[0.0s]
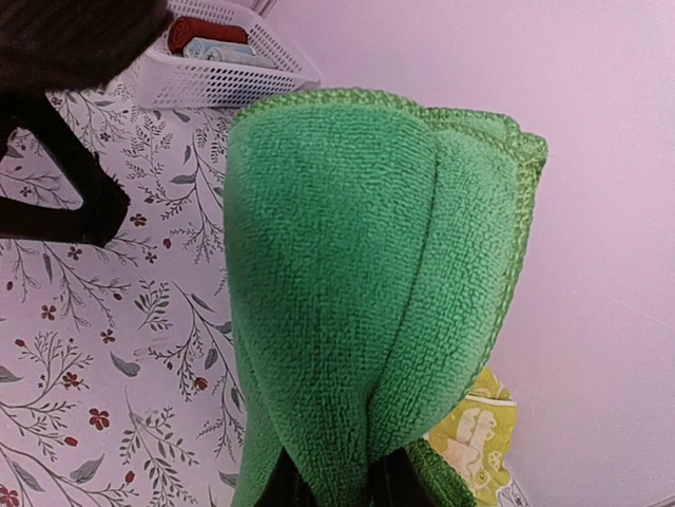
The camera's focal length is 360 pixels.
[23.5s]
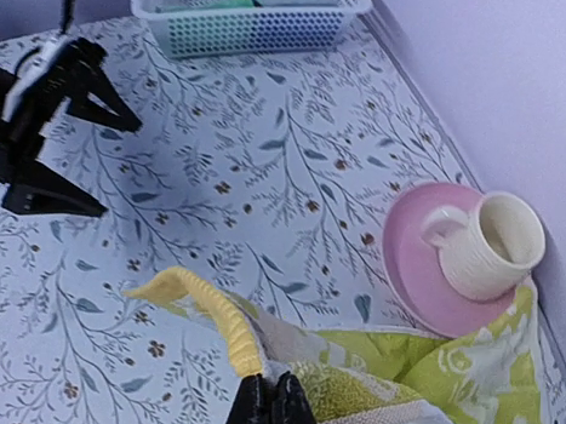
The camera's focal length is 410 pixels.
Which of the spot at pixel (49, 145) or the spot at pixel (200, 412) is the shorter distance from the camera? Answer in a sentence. When the spot at pixel (49, 145) and the spot at pixel (200, 412) are compared by distance to the camera, the closer is the spot at pixel (200, 412).
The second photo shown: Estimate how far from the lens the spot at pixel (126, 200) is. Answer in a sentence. The estimated depth of the spot at pixel (126, 200) from the camera is 44.8 centimetres.
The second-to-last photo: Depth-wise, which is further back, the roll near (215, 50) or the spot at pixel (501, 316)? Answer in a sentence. For the roll near (215, 50) versus the spot at pixel (501, 316), the deeper object is the roll near (215, 50).
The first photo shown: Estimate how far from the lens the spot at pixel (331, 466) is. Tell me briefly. The spot at pixel (331, 466) sits 6.1 centimetres from the camera.
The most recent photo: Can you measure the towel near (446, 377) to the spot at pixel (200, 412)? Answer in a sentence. The real-world distance between the towel near (446, 377) and the spot at pixel (200, 412) is approximately 22.7 centimetres.
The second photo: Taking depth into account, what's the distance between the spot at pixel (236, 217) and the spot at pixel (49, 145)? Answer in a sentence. Measured point to point, the spot at pixel (236, 217) and the spot at pixel (49, 145) are 26.8 centimetres apart.
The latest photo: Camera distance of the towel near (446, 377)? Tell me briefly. The towel near (446, 377) is at a depth of 34.2 centimetres.
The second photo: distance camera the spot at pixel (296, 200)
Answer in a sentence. The camera depth at the spot at pixel (296, 200) is 47.8 centimetres.
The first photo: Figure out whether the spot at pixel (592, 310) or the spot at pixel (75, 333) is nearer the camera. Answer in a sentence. Comparing how far the spot at pixel (75, 333) and the spot at pixel (592, 310) are from the camera, the nearer is the spot at pixel (75, 333).
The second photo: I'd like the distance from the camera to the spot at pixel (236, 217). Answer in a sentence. The estimated depth of the spot at pixel (236, 217) from the camera is 45.6 centimetres.
